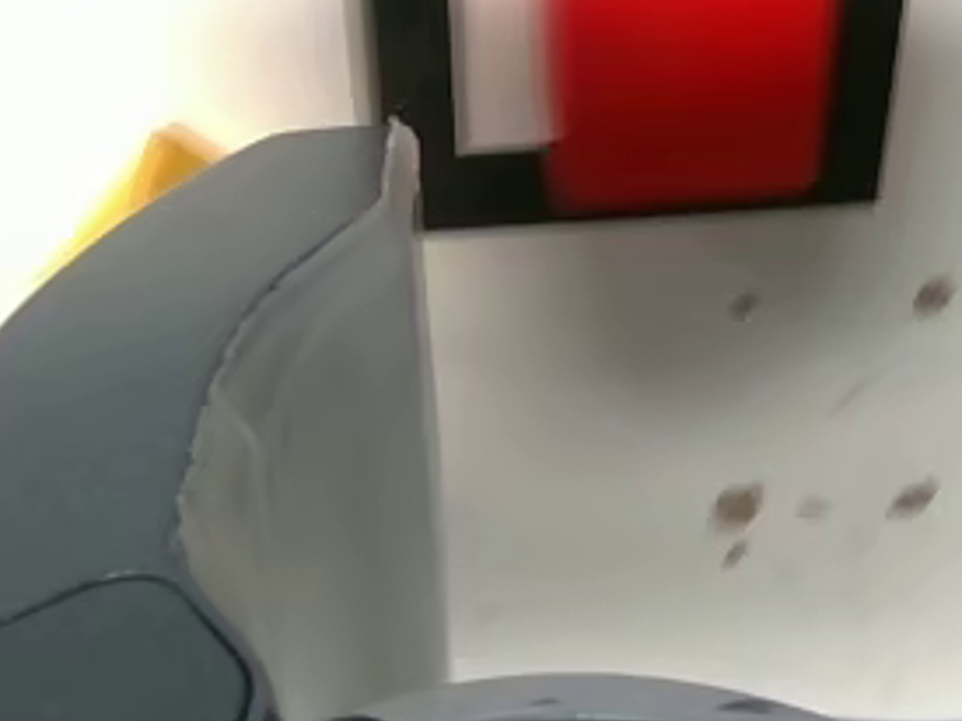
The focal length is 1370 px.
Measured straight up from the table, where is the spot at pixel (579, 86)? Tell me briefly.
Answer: It's 4.2 cm up.
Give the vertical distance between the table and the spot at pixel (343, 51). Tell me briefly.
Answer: Its height is 0.0 cm.
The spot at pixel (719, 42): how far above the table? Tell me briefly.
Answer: Its height is 4.2 cm.
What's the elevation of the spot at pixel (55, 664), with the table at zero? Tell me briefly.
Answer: Its height is 17.8 cm.
